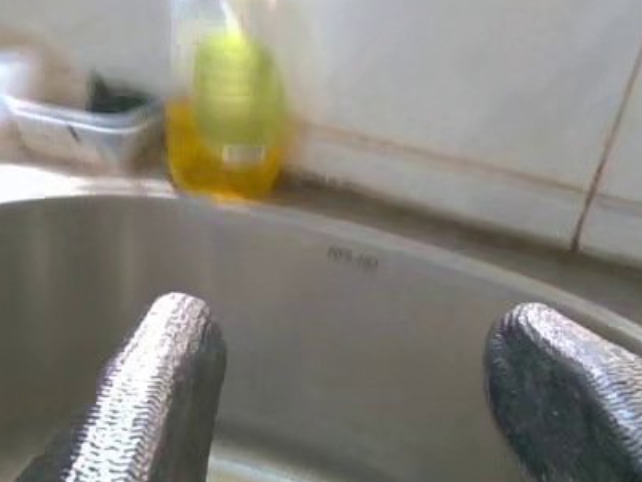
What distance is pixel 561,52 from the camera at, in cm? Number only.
35.7
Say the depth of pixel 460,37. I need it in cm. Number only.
37.2
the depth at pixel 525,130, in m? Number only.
0.378
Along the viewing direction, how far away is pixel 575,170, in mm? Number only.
376
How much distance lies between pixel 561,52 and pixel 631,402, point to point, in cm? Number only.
32.6
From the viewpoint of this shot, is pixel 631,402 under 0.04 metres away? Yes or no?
No
